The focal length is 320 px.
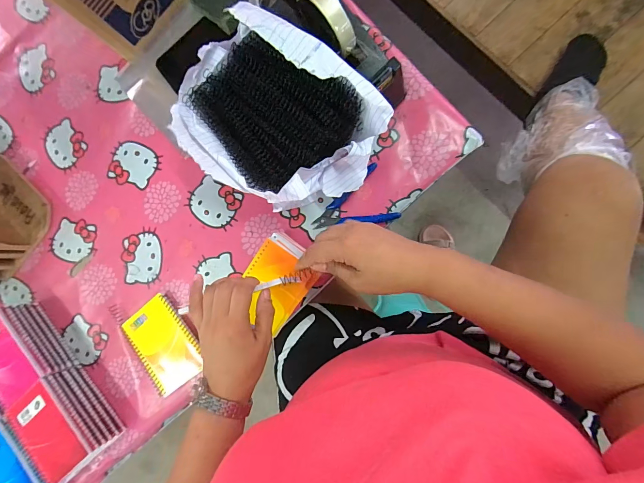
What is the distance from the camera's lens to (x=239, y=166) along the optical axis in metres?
0.421

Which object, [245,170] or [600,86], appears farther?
[600,86]

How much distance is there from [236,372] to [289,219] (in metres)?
0.227

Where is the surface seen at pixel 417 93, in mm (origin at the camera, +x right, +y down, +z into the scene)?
(133, -206, 449)

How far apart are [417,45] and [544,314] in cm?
107.1

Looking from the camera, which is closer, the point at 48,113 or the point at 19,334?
the point at 19,334

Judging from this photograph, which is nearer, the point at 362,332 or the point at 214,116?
the point at 214,116

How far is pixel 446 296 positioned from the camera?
11.91 inches

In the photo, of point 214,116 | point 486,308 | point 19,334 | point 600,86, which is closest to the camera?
point 486,308

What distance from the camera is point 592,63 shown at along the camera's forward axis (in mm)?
678

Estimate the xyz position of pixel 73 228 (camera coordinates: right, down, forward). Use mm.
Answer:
(-417, -22, 540)

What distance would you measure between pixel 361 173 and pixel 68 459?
577 mm

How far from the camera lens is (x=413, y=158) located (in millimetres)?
453

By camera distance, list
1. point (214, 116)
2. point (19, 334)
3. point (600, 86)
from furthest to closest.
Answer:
point (600, 86), point (19, 334), point (214, 116)

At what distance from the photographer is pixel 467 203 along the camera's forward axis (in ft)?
3.614

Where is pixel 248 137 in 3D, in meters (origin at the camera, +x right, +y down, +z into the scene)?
(-0.097, -0.136, 0.420)

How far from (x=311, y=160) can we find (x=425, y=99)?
187 millimetres

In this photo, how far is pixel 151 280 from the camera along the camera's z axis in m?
0.520

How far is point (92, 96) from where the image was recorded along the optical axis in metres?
0.550

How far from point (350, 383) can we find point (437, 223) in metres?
0.948

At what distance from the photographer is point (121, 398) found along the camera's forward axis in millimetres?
519

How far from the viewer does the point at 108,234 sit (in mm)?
533

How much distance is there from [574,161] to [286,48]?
1.334ft
